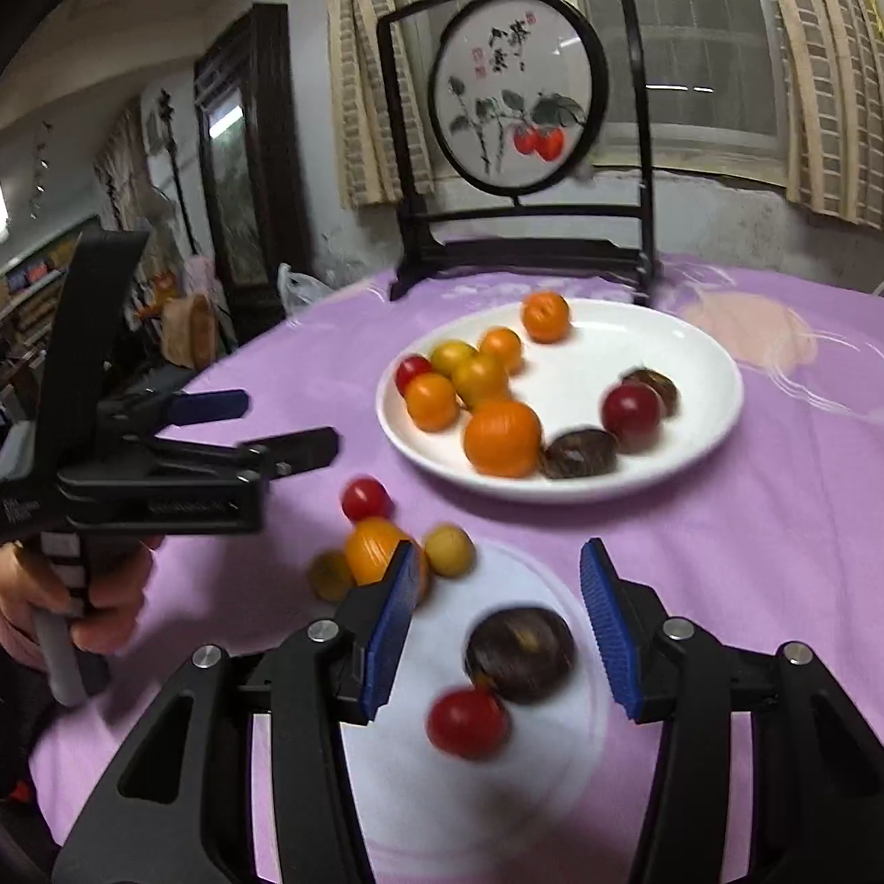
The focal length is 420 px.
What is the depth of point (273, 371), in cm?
41.0
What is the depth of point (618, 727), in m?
0.132
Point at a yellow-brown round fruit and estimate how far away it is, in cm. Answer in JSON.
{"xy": [449, 551], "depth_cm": 19.3}
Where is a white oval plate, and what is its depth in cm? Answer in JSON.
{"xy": [563, 381], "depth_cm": 32.2}
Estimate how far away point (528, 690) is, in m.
0.135
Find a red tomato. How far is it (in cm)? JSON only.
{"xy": [468, 723], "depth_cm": 12.2}
